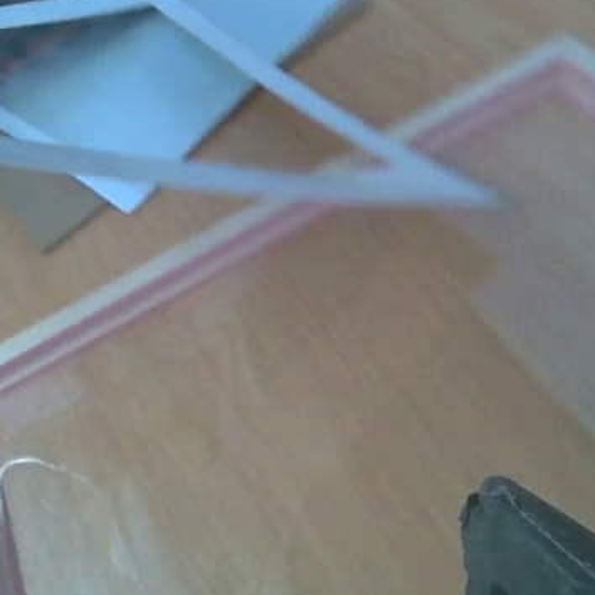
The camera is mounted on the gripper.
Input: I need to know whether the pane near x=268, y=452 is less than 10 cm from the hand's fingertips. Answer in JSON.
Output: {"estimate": false}
